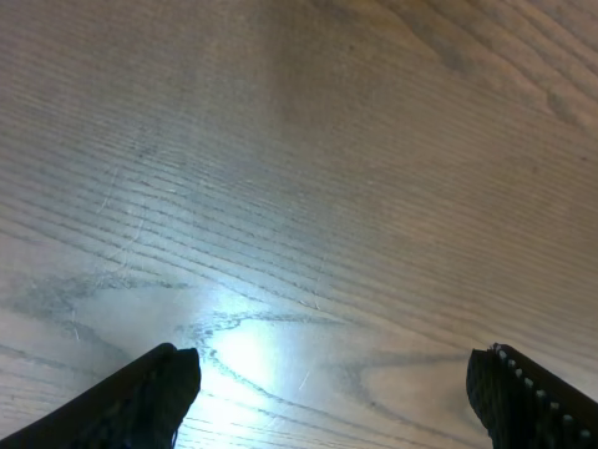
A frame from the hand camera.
distance point (403, 337) and point (167, 260)
Report lengths in centimetres. Leave out the unit.
17.1
Tell me the distance from the camera to point (403, 337). Report lengths in centimetres. Leave out the unit.
29.0
How far is point (178, 104) from me, looking through this camera? Report lengths in centimetres. Leave out the unit.
23.3
If you stretched a string from point (178, 104) straight to point (125, 412), how long would it be? Report lengths in centimetres. Leave out the unit.
19.5
Could you estimate how far point (167, 260) is from the camera? Report lengths in centimetres. Leave out the unit.
25.8
Checking: how far is point (3, 314) from point (322, 107)? Report lengths in centimetres. Leave out the unit.
22.8
Would you say point (125, 412) or point (322, 107) is farther from the camera?
point (322, 107)
Along the viewing direction, how far away is point (3, 314)? Report lengths in centimetres. Leave out the unit.
25.8
